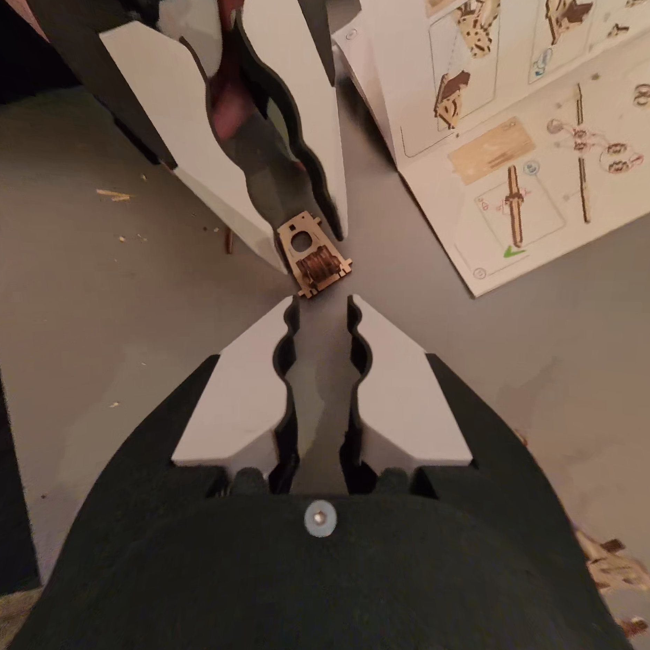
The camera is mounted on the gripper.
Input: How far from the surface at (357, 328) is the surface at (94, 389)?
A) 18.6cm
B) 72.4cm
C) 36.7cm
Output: A) 18.6cm
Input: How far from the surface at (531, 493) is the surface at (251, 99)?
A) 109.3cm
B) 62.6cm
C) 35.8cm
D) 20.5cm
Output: D) 20.5cm
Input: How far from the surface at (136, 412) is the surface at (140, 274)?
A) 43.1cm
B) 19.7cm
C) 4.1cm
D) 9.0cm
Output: D) 9.0cm
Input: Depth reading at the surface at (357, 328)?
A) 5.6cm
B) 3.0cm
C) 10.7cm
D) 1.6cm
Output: C) 10.7cm
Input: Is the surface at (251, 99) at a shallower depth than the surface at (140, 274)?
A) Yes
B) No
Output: A) Yes
